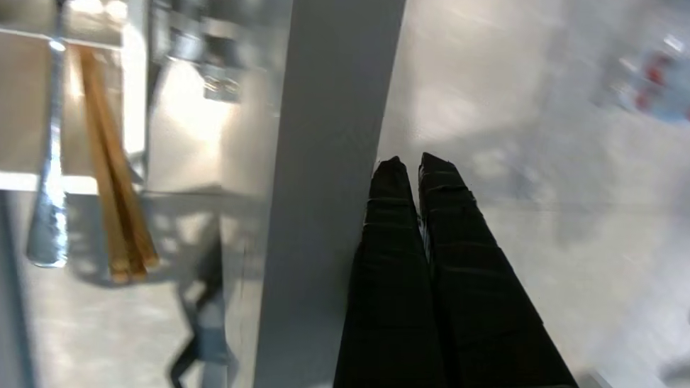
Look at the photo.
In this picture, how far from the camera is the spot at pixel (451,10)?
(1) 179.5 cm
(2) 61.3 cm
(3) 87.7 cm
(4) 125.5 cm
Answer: (3)
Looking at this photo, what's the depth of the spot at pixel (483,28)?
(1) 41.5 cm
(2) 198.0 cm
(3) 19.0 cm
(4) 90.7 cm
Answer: (4)
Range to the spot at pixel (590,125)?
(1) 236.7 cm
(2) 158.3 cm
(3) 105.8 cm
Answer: (3)
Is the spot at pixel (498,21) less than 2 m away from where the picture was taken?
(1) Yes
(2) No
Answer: (1)
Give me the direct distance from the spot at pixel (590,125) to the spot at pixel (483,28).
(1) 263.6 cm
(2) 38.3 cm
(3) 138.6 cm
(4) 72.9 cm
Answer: (2)
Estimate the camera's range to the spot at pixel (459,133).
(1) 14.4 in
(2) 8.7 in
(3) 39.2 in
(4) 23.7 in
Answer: (3)
